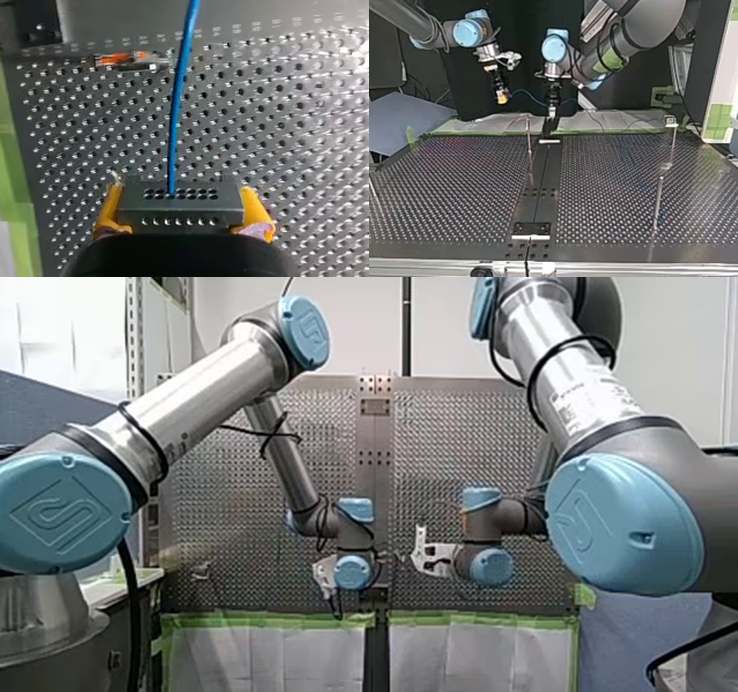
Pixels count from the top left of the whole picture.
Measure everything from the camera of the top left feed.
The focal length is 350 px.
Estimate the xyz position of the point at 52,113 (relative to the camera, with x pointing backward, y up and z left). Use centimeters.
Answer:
(-41.1, 2.9, 15.7)

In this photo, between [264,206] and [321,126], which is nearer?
[321,126]

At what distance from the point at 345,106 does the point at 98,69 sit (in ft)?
0.884

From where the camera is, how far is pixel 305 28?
0.358m

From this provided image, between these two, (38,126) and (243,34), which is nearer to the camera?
(243,34)

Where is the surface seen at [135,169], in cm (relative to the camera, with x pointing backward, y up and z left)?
(-41.2, -3.7, 5.9)

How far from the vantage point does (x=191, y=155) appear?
0.400m

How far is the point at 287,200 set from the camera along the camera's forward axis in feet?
1.302

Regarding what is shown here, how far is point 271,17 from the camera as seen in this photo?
360mm

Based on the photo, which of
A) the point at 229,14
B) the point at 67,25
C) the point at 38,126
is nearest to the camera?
the point at 229,14

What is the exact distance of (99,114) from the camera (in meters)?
0.404

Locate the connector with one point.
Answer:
[181, 202]

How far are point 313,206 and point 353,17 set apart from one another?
0.200m

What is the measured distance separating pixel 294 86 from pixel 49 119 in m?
0.283

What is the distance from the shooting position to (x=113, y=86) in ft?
1.309

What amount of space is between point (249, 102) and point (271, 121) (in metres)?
0.032

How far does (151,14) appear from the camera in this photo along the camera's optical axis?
14.72 inches

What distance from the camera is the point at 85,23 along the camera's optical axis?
385 millimetres
